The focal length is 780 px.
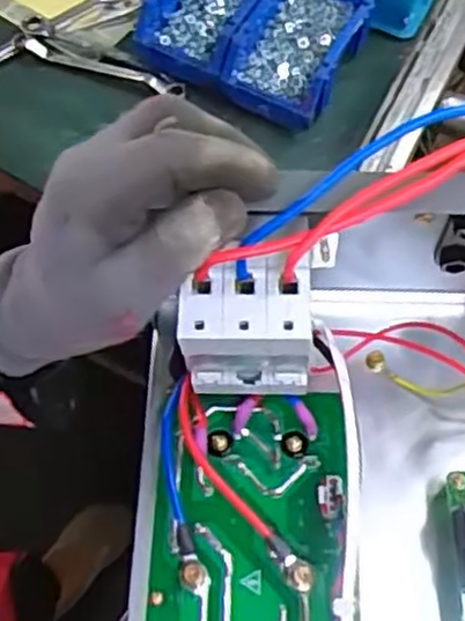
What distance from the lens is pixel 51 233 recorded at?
31.3cm

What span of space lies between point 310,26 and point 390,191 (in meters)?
0.546

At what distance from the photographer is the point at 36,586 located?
1.243 metres

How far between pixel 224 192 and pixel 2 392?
0.175m

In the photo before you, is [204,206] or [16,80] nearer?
[204,206]

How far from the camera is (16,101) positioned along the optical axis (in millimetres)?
767

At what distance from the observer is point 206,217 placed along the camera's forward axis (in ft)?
0.976

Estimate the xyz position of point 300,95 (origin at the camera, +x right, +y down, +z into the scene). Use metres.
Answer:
(0.069, -0.218, 0.773)

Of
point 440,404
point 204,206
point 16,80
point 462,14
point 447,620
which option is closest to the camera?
point 204,206

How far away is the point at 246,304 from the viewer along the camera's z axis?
0.318 m

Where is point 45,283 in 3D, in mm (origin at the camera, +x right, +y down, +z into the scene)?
(-76, -11, 321)

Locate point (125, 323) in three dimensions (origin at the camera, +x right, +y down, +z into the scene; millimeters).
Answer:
(-42, 5, 309)

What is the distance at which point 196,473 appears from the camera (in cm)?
39.6

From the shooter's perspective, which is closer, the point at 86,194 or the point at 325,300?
the point at 86,194

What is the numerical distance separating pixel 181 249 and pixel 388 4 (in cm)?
59.6

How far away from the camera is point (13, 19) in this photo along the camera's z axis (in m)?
0.822

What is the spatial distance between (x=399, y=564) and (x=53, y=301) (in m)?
0.211

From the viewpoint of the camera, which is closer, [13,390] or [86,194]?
[86,194]

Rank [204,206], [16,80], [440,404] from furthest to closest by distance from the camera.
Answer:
1. [16,80]
2. [440,404]
3. [204,206]

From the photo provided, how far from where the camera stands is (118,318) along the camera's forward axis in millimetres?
308

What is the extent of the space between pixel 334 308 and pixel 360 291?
1.8cm

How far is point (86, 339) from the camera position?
32.7 cm

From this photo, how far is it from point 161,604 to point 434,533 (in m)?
0.135
